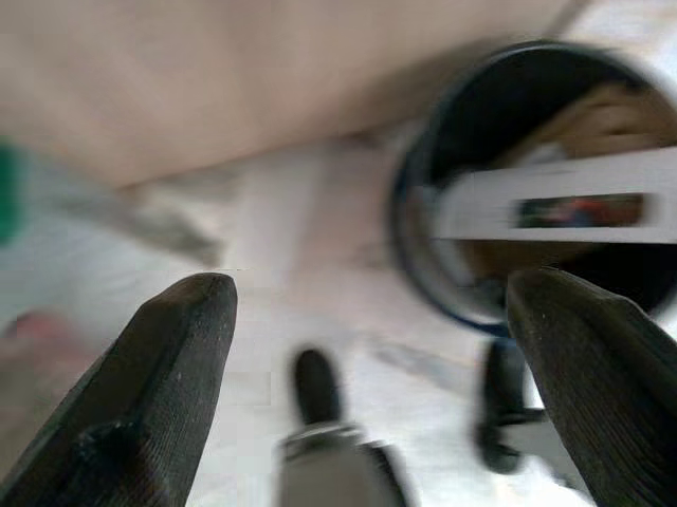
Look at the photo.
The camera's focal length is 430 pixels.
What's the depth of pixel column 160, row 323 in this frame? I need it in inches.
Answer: 2.8
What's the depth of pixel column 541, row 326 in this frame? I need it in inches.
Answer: 3.4
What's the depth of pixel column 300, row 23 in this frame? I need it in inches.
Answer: 13.4
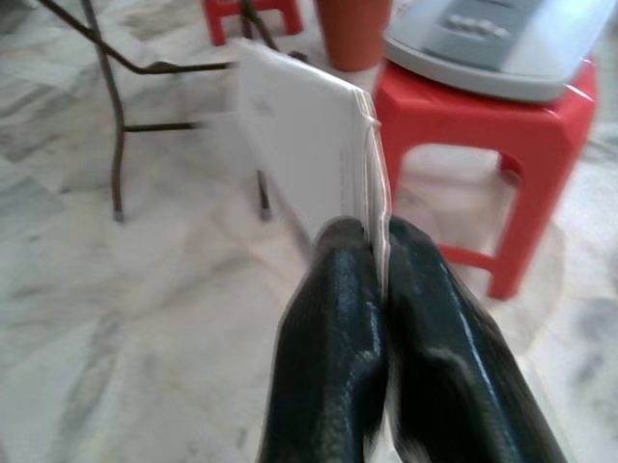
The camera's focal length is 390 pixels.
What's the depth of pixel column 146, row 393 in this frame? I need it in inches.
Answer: 32.5
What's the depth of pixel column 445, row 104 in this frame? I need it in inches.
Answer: 19.9
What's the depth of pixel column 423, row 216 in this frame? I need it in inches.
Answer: 36.2
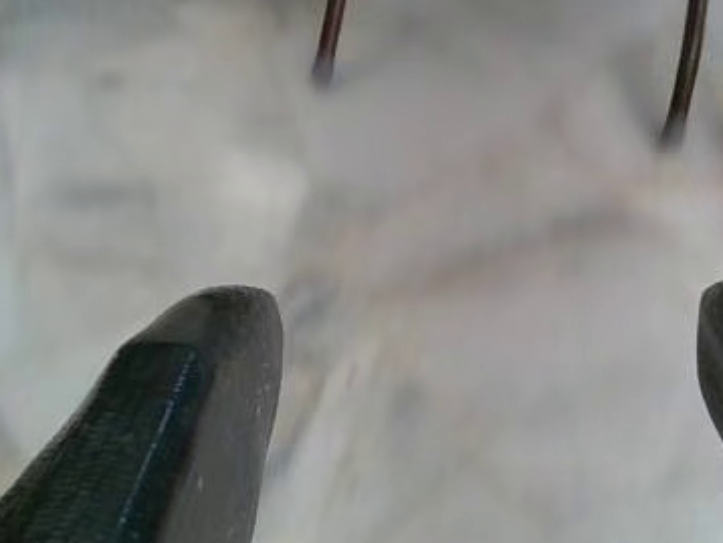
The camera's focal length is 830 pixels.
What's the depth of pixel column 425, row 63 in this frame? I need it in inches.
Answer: 38.1
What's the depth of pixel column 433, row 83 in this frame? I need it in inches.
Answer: 37.4
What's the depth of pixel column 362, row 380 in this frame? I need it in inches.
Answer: 30.9
